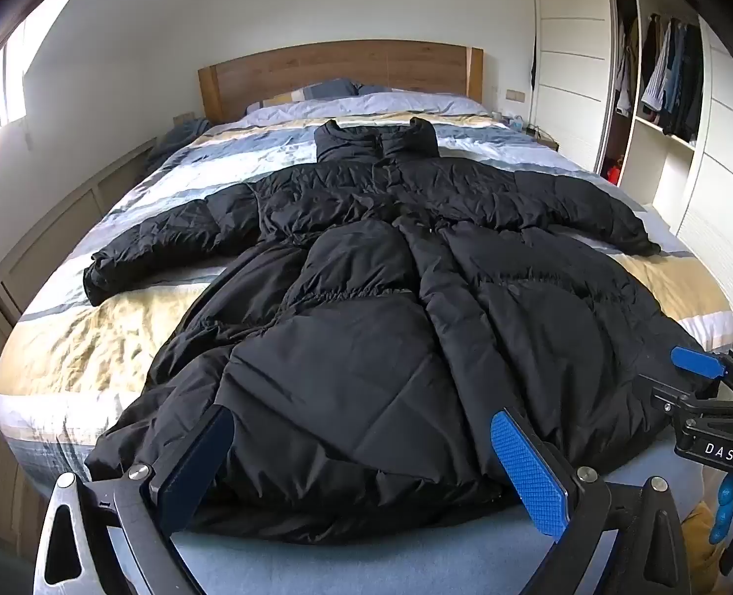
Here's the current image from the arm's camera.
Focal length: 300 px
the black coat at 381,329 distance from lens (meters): 0.19
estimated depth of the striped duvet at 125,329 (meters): 0.31
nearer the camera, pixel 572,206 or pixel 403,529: pixel 403,529
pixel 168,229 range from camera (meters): 0.38
